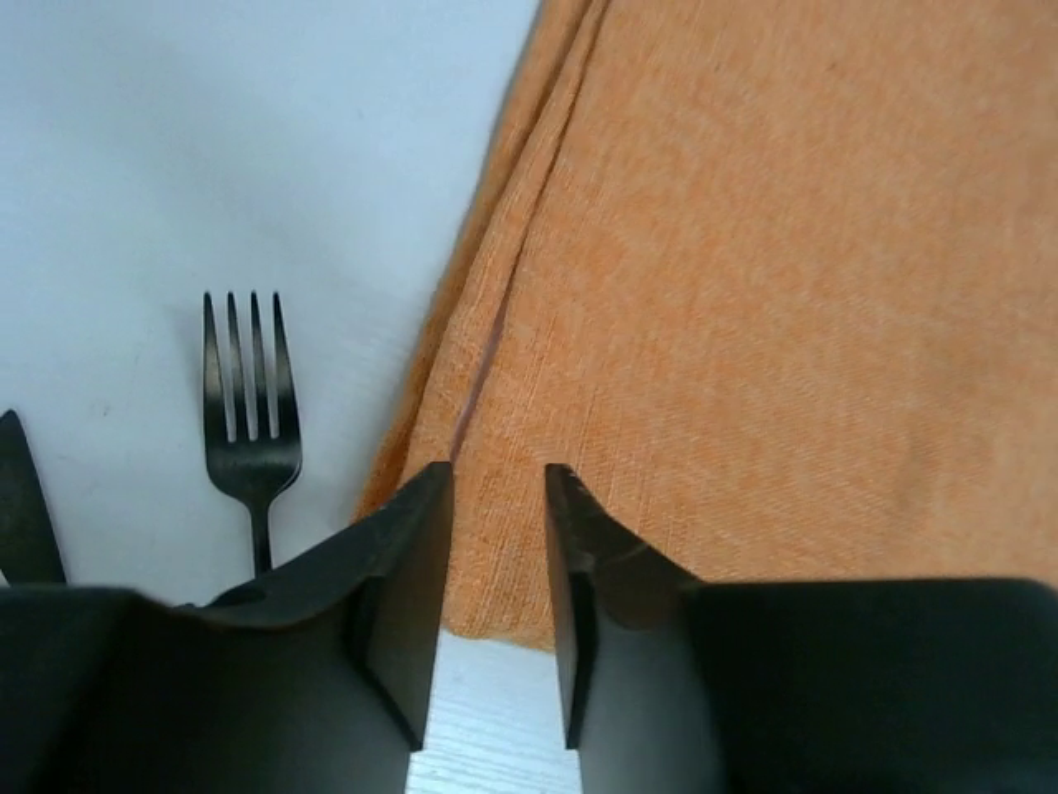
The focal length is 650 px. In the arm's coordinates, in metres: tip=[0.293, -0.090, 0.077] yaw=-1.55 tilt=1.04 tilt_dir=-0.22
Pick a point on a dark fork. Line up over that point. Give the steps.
Dark fork: at (252, 463)
Where the gripper would land: (461, 476)
Error right in the image ≈ -0.057 m
Error up in the image ≈ 0.004 m
Image right, in the arm's axes = (cos(yaw), sin(yaw)) = (cos(-1.55), sin(-1.55)) = (0.021, -1.000)
Image up, in the arm's axes = (-sin(yaw), cos(yaw)) = (1.000, 0.021)
Move = error right · image right + error up · image up = -0.057 · (0.021, -1.000) + 0.004 · (1.000, 0.021) = (0.003, 0.057) m
New position = tip + move = (0.293, -0.090) + (0.003, 0.057) = (0.296, -0.033) m
Length of the move = √(0.003² + 0.057²) = 0.057 m
Lined up already (within 0.02 m)? 0.057 ≥ 0.02, so no
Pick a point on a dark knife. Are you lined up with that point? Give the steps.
Dark knife: at (30, 561)
Where the gripper would land: (461, 476)
Error right in the image ≈ -0.110 m
Error up in the image ≈ -0.022 m
Image right, in the arm's axes = (cos(yaw), sin(yaw)) = (cos(-1.55), sin(-1.55)) = (0.021, -1.000)
Image up, in the arm's axes = (-sin(yaw), cos(yaw)) = (1.000, 0.021)
Move = error right · image right + error up · image up = -0.110 · (0.021, -1.000) + (-0.022) · (1.000, 0.021) = (-0.024, 0.110) m
New position = tip + move = (0.293, -0.090) + (-0.024, 0.110) = (0.269, 0.020) m
Length of the move = √((-0.024)² + 0.110²) = 0.113 m
Lined up (within 0.02 m)? 0.113 ≥ 0.02, so no
